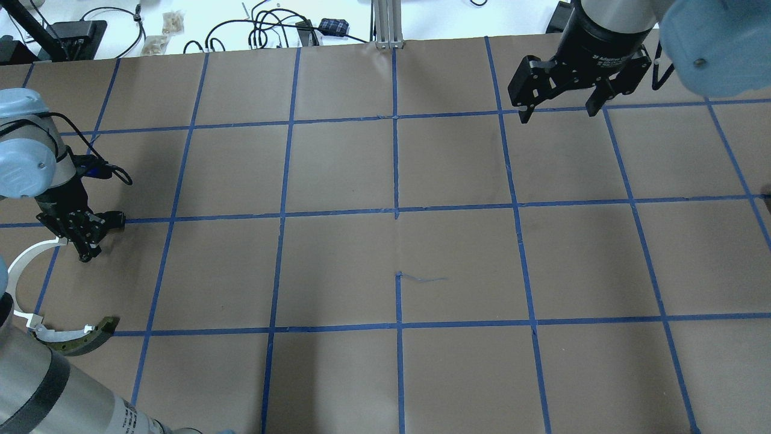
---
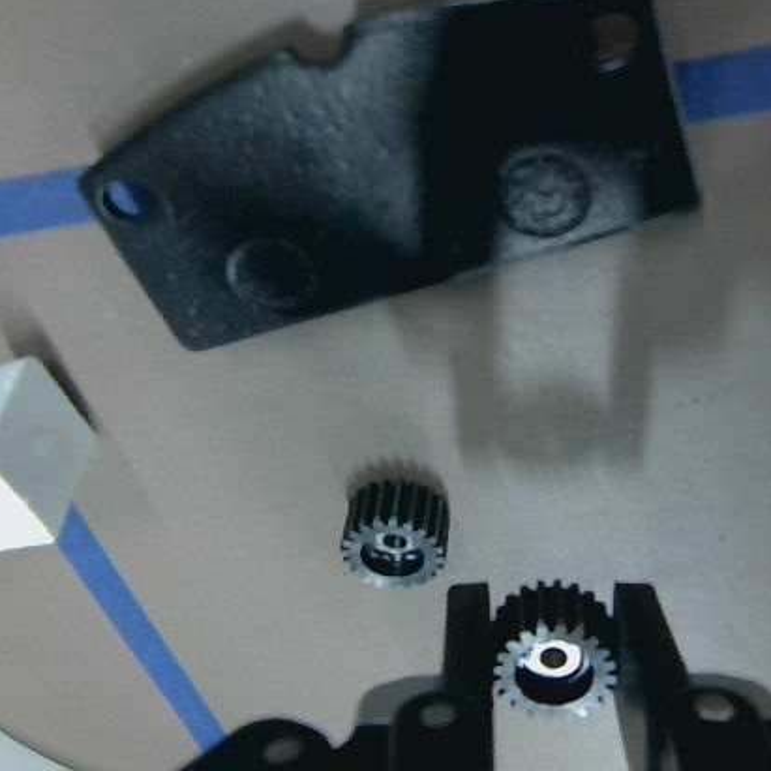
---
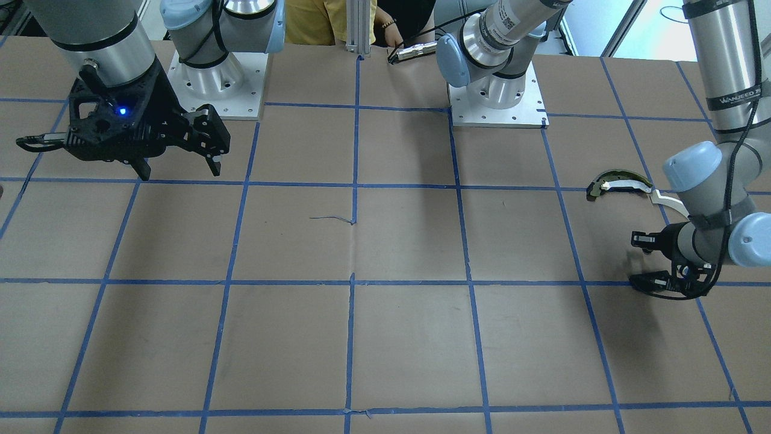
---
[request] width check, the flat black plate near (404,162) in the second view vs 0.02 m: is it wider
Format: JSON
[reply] {"result": true}
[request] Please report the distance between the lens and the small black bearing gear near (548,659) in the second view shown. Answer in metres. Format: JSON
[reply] {"result_m": 0.129}
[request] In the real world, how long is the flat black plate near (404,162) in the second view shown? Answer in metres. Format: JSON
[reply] {"result_m": 0.087}
